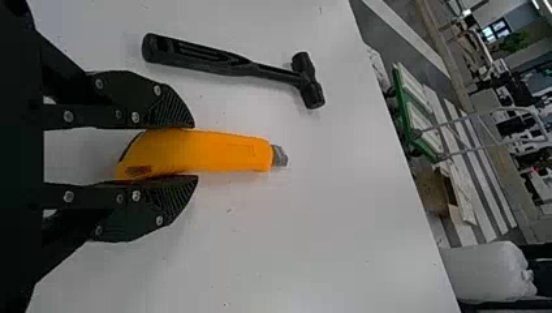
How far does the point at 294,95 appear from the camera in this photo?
0.319 metres

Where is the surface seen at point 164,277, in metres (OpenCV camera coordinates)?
(-0.068, 0.071, 0.165)

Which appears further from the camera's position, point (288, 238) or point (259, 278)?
point (288, 238)

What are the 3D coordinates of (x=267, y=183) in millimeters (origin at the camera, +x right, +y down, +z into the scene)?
(-11, 24, 245)

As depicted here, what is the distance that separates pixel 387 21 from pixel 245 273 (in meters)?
3.961

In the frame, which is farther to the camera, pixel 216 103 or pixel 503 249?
pixel 503 249

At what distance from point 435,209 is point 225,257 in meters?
2.661

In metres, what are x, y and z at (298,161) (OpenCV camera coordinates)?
(0.018, 0.006, 0.283)

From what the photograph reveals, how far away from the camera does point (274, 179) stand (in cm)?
25.1

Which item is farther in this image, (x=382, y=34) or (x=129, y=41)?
(x=382, y=34)

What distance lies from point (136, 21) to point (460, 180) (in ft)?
9.869

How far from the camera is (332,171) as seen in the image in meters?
0.313

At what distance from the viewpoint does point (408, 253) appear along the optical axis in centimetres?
35.7

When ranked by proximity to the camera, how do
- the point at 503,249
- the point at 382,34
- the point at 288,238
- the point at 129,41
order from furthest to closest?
the point at 382,34 > the point at 503,249 > the point at 288,238 > the point at 129,41

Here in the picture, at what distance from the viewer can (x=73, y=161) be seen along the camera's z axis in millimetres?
155

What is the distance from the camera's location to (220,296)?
0.183m

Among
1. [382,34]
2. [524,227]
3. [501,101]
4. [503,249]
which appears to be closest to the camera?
[503,249]

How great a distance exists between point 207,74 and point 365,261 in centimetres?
24.1

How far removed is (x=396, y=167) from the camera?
1.393 ft

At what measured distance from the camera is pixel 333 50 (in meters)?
0.429

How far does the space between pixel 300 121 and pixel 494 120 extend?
7333mm

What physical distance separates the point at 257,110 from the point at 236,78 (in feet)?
0.115

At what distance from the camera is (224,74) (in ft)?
0.840
